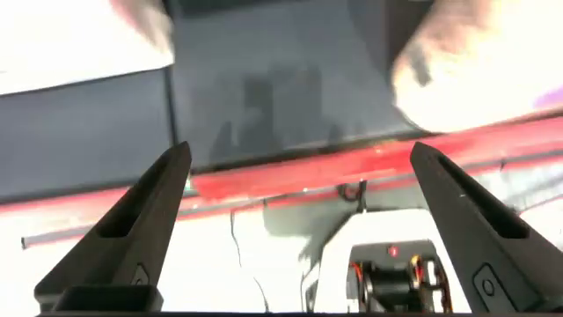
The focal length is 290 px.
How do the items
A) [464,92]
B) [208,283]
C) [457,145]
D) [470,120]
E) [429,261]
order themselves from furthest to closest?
1. [208,283]
2. [429,261]
3. [457,145]
4. [470,120]
5. [464,92]

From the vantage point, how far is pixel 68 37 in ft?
0.581

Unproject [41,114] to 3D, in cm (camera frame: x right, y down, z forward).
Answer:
(-20.3, -4.1, 24.0)

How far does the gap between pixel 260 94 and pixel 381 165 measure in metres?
0.124

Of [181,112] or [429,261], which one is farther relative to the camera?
[429,261]

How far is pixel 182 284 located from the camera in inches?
43.01

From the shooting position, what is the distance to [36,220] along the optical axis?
245 millimetres

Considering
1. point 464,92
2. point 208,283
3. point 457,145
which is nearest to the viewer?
point 464,92

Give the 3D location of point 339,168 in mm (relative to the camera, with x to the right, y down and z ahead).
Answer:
(51, 5, 253)

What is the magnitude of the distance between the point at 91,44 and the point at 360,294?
97.0 cm

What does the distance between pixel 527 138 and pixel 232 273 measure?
104.6cm

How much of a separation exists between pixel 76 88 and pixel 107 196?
9.8 cm

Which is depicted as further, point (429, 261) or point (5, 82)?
point (429, 261)

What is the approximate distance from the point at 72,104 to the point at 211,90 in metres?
0.119

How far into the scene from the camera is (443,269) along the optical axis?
954 millimetres

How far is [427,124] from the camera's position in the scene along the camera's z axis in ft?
0.743

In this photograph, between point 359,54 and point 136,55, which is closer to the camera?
point 136,55

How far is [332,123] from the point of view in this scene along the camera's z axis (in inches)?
9.41

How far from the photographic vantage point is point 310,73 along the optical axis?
246mm

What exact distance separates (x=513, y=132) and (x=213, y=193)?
26.0 centimetres

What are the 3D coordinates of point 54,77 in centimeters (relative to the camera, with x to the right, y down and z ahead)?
(-17.6, -6.6, 21.9)

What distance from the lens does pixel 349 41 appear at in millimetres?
249

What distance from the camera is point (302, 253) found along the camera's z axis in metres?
1.091
